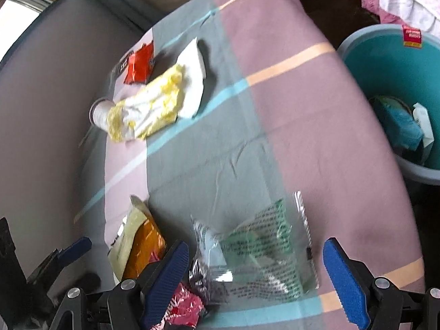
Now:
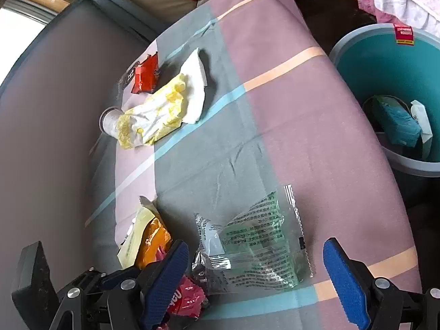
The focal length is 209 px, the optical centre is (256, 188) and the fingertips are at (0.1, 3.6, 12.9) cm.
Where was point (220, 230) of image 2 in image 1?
[222, 239]
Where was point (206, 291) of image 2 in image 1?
[204, 301]
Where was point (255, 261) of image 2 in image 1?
[259, 273]
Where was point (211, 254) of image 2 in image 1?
[211, 265]
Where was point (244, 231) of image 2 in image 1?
[249, 242]
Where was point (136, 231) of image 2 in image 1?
[127, 233]
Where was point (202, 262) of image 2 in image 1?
[200, 271]
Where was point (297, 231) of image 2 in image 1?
[305, 241]
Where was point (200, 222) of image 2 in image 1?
[199, 229]
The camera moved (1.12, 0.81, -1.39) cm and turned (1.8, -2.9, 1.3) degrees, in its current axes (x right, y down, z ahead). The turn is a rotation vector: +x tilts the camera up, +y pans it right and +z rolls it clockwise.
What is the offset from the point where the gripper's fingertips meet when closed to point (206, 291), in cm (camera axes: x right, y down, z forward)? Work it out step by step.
Match in image 1: (204, 301)
Lens distortion: too large to triangulate
Depth ≈ 16.7 cm
Right of the camera ≈ -4.5 cm
Down from the camera ≈ 9.3 cm
Offset = (right, down, depth) - fingertips = (-4.5, 9.3, 16.7) - (0.1, 3.6, 12.9) = (-4.6, 5.7, 3.8) cm
Is that point where the fingertips would close? no
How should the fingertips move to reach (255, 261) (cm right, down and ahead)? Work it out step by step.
Match in image 1: (259, 273)
Lens distortion: small
With the camera's turn undone = (259, 273) rotated by (-1.8, 2.9, -1.3) degrees = (272, 281)
Shift in y = 281 - 261 = 20 px
Pixels from centre = 281 - 188 = 93 px
Depth = (focal length · move down - pixels from centre · move ahead) / shift = (209 · 0.81 - 93 · (-1.39)) / 20 = (169.29 - (-129.27)) / 20 = 298.56 / 20 = 14.9 cm
Right of the camera ≈ -0.1 cm
Down from the camera ≈ 5.4 cm
Offset = (right, down, depth) - fingertips = (-0.1, 5.4, 14.9) - (0.1, 3.6, 12.9) = (-0.2, 1.8, 2.0) cm
Is that point where the fingertips would close? no
